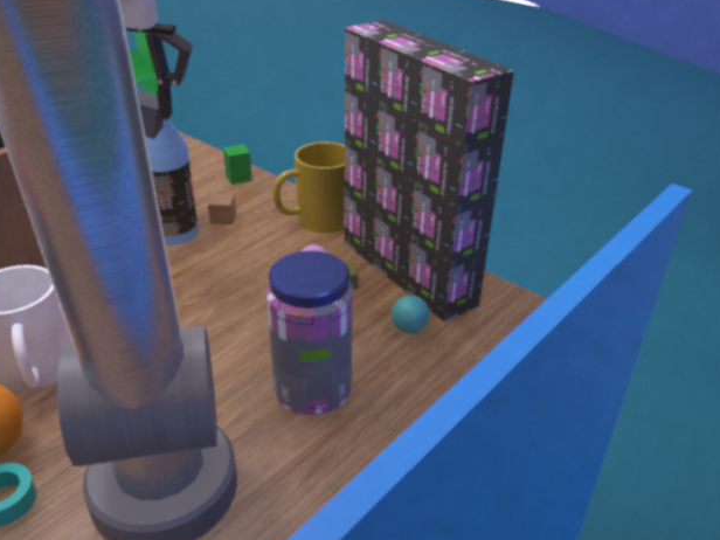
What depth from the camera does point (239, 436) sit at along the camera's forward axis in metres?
0.65

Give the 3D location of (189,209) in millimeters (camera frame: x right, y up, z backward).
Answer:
(-224, 79, -908)

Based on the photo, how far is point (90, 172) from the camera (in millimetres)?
363

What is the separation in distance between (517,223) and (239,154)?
1.68 m

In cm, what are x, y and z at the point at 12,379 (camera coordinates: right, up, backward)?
(-34.6, -10.9, -68.7)

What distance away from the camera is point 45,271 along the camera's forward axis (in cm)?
69.7

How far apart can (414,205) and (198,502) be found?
38.7 cm

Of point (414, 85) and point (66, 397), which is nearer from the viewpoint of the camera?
point (66, 397)

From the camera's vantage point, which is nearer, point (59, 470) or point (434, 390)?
point (59, 470)

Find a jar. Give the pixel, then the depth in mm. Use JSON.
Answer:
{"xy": [310, 331], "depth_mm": 608}

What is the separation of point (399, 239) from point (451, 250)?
0.09 meters

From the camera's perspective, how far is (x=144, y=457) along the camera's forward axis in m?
0.52

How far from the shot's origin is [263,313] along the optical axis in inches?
31.65

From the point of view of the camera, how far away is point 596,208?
2636 millimetres

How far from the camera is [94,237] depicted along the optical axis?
0.39 m

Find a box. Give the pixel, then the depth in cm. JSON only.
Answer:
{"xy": [422, 160], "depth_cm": 73.1}

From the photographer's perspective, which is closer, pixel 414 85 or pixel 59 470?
pixel 59 470

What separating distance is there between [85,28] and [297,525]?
419 mm

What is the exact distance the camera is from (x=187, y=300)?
821 mm

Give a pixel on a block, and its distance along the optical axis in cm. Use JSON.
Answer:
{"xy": [237, 164], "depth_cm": 104.7}
